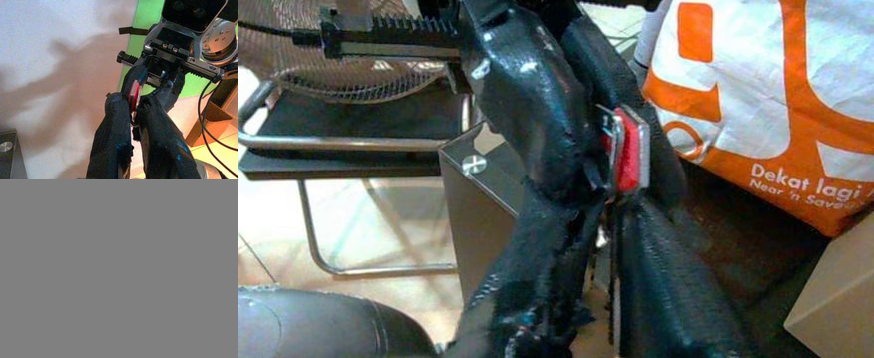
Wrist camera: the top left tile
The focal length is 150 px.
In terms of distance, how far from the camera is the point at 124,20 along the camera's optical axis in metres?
0.40

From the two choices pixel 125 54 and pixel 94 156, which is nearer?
pixel 94 156

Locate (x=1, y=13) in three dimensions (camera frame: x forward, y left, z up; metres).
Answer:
(0.282, 0.225, 0.145)

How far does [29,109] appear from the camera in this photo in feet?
1.38

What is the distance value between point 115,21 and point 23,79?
10.74 inches

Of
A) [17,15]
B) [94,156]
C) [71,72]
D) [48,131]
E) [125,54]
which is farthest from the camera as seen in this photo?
[48,131]

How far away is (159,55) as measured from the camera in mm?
149

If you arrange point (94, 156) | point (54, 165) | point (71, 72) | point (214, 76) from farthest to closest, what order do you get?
point (54, 165) > point (71, 72) > point (214, 76) > point (94, 156)

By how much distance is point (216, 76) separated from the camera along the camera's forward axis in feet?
0.44

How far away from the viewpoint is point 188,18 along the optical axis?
0.14 meters

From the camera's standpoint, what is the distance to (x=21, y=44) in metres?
0.33

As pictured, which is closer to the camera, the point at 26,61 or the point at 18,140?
the point at 26,61

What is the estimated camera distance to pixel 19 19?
0.30 meters

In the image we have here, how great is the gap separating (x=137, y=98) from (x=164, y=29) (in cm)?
10.1

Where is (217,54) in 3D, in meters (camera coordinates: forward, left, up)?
(0.263, -0.170, 0.062)

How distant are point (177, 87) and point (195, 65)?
0.091ft

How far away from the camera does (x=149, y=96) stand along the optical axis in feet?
0.30

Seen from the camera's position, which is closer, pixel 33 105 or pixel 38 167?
pixel 33 105

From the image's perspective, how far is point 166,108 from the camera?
0.12 meters

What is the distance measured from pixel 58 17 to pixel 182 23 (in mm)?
282

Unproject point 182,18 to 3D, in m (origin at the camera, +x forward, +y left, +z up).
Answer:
(0.147, -0.061, 0.070)

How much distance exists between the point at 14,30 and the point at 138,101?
0.34 metres

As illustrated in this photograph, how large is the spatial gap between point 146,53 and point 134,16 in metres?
0.30
